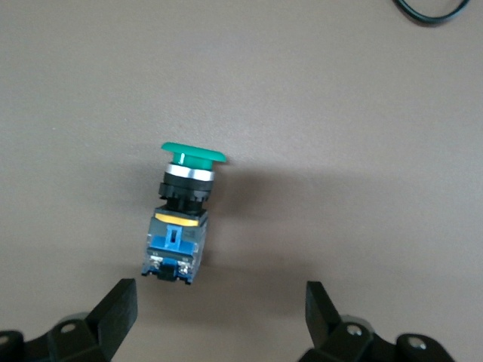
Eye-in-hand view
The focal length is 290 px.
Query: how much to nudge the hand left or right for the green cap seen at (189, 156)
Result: I'd say 20 millimetres left.
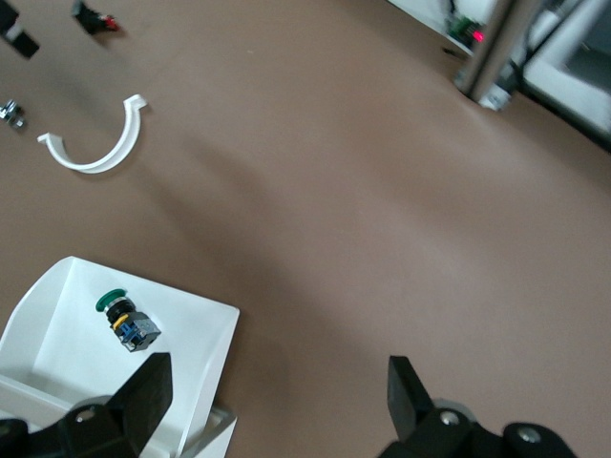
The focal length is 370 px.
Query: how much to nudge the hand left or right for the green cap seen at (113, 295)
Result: I'd say 230 millimetres left.
